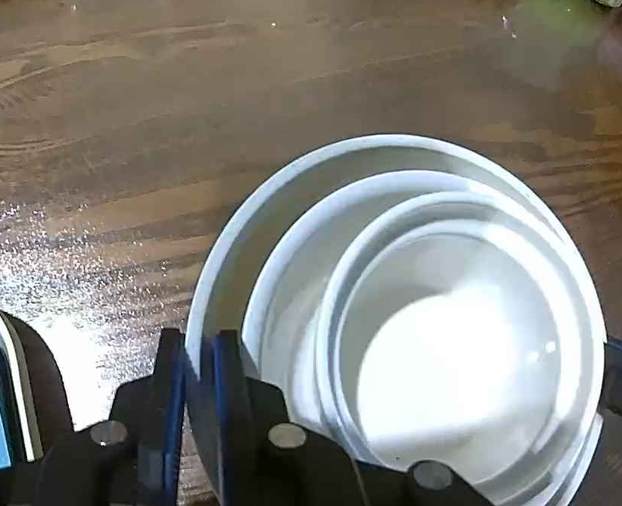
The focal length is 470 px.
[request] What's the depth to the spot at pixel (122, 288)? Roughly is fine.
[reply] 18 cm
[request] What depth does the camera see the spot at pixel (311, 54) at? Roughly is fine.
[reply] 25 cm
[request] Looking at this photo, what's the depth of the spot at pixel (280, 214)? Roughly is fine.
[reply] 13 cm
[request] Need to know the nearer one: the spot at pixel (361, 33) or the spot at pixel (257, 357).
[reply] the spot at pixel (257, 357)
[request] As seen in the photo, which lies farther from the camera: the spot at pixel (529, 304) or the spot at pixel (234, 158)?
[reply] the spot at pixel (234, 158)
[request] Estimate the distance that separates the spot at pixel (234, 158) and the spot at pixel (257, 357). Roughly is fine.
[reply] 12 cm
